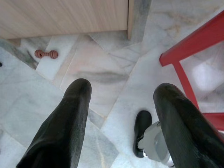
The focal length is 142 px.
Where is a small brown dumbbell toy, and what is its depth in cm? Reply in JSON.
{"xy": [46, 54], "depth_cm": 68.9}
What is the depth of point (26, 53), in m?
0.712
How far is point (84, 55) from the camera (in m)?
0.679
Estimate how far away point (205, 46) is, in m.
0.361
